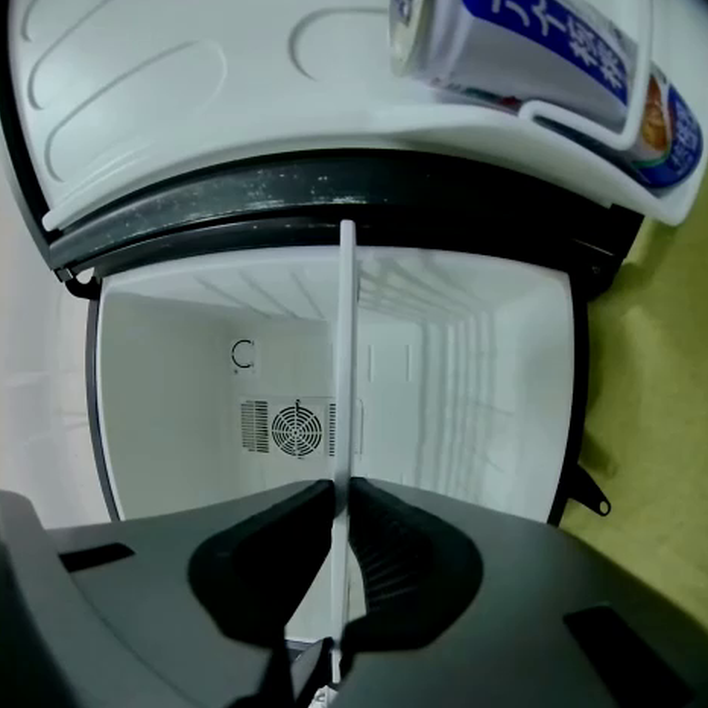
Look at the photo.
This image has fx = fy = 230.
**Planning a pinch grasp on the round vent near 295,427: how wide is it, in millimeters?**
79 millimeters.

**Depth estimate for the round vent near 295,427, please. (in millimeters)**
348 millimeters.

